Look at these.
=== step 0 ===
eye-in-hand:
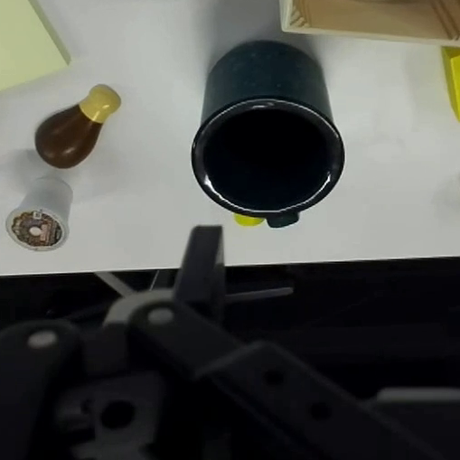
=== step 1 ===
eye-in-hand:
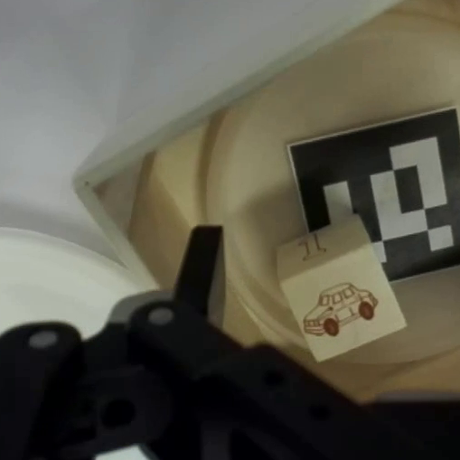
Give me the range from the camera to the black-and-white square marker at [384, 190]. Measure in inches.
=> 8.3
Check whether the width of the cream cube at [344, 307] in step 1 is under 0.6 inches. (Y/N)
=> N.
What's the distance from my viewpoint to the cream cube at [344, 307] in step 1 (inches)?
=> 8.0
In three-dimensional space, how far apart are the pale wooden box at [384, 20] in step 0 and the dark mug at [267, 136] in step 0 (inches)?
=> 4.8
